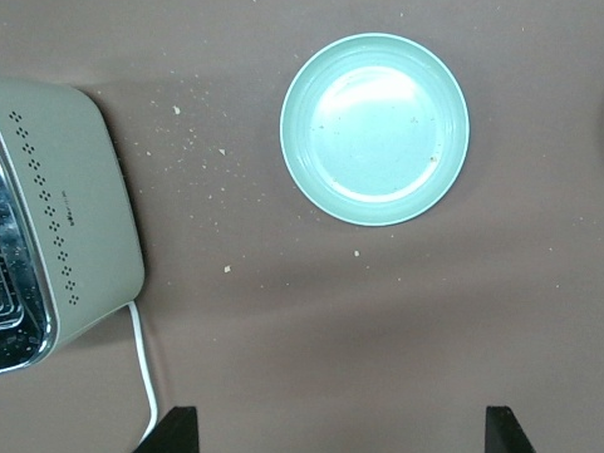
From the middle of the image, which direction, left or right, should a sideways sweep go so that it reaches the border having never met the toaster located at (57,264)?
right
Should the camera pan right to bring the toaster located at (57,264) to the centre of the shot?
no
